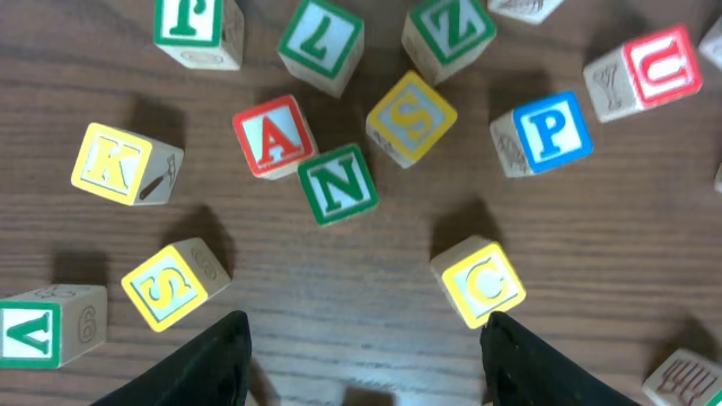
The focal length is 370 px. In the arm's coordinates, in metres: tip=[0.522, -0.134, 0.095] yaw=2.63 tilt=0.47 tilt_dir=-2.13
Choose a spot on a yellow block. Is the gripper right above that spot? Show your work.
Yellow block: pixel (482, 282)
Where the gripper would land: (356, 269)
Gap right in the image ≈ 0.056 m
Gap up in the image ≈ 0.000 m
Image right, in the arm's axes = (cos(yaw), sin(yaw)) = (cos(2.63), sin(2.63)) = (-0.872, 0.490)
Image up, in the arm's axes = (-sin(yaw), cos(yaw)) = (-0.490, -0.872)
Move = gap right · image right + gap up · image up = 0.056 · (-0.872, 0.490) + 0.000 · (-0.490, -0.872) = (-0.049, 0.027) m
Goal = tip + move = (0.522, -0.134) + (-0.049, 0.027) = (0.473, -0.107) m
Length of the move = √((-0.049)² + 0.027²) = 0.056 m
Lined up (within 0.02 m)? 0.056 ≥ 0.02, so no
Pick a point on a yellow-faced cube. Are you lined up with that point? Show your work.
Yellow-faced cube: pixel (412, 117)
Where the gripper would land: (356, 269)
Gap right in the image ≈ 0.023 m
Gap up in the image ≈ 0.073 m
Image right, in the arm's axes = (cos(yaw), sin(yaw)) = (cos(2.63), sin(2.63)) = (-0.872, 0.490)
Image up, in the arm's axes = (-sin(yaw), cos(yaw)) = (-0.490, -0.872)
Move = gap right · image right + gap up · image up = 0.023 · (-0.872, 0.490) + 0.073 · (-0.490, -0.872) = (-0.056, -0.052) m
Goal = tip + move = (0.522, -0.134) + (-0.056, -0.052) = (0.466, -0.186) m
Length of the move = √((-0.056)² + (-0.052)²) = 0.076 m
Lined up (within 0.02 m)? 0.076 ≥ 0.02, so no
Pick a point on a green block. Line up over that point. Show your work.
Green block: pixel (334, 174)
Where the gripper would land: (356, 269)
Gap right in the image ≈ -0.010 m
Gap up in the image ≈ 0.047 m
Image right, in the arm's axes = (cos(yaw), sin(yaw)) = (cos(2.63), sin(2.63)) = (-0.872, 0.490)
Image up, in the arm's axes = (-sin(yaw), cos(yaw)) = (-0.490, -0.872)
Move = gap right · image right + gap up · image up = -0.010 · (-0.872, 0.490) + 0.047 · (-0.490, -0.872) = (-0.014, -0.046) m
Goal = tip + move = (0.522, -0.134) + (-0.014, -0.046) = (0.508, -0.180) m
Length of the move = √((-0.014)² + (-0.046)²) = 0.048 m
Lined up before moving (within 0.02 m)? 0.048 ≥ 0.02, so no
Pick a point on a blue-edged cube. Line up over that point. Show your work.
Blue-edged cube: pixel (539, 133)
Where the gripper would land: (356, 269)
Gap right in the image ≈ 0.082 m
Gap up in the image ≈ 0.067 m
Image right, in the arm's axes = (cos(yaw), sin(yaw)) = (cos(2.63), sin(2.63)) = (-0.872, 0.490)
Image up, in the arm's axes = (-sin(yaw), cos(yaw)) = (-0.490, -0.872)
Move = gap right · image right + gap up · image up = 0.082 · (-0.872, 0.490) + 0.067 · (-0.490, -0.872) = (-0.104, -0.018) m
Goal = tip + move = (0.522, -0.134) + (-0.104, -0.018) = (0.418, -0.152) m
Length of the move = √((-0.104)² + (-0.018)²) = 0.106 m
Lined up before moving (within 0.02 m)? 0.106 ≥ 0.02, so no
